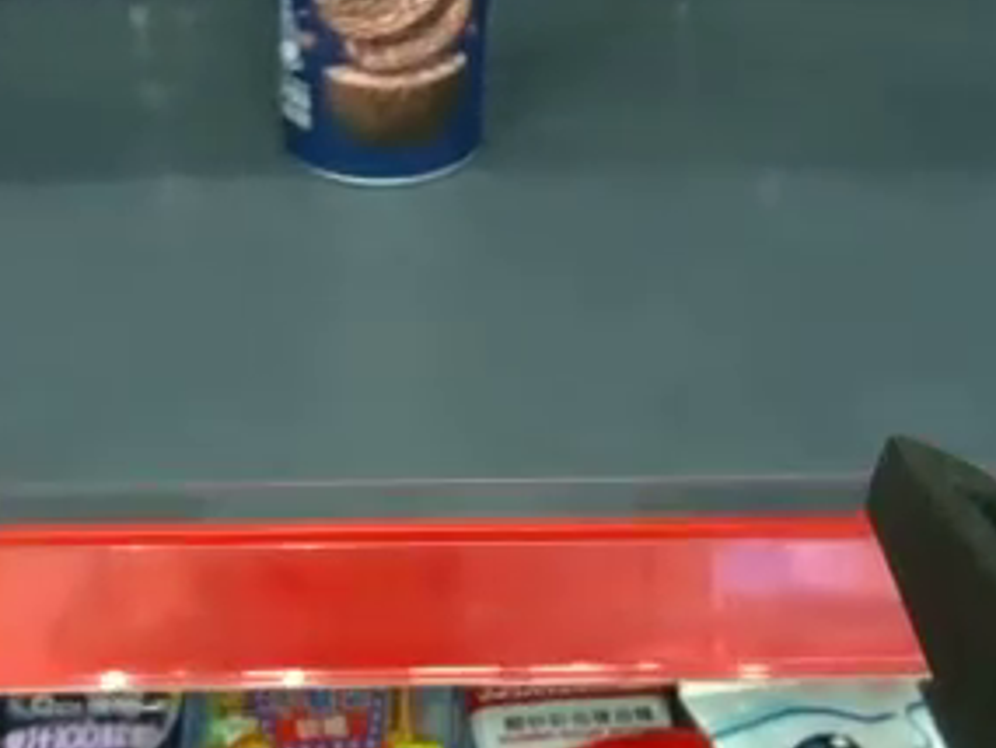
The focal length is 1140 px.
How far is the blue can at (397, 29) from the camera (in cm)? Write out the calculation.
Actual size ≈ 5.9 cm
Edge pixels: (281, 29), (484, 29)
Apparent size = 484 - 281 = 203 px
Depth = focal length · actual size / apparent size = 1140 · 5.9 / 203 = 33.1 cm
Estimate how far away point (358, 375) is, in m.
0.284
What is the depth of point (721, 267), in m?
0.315
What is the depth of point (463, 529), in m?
0.253
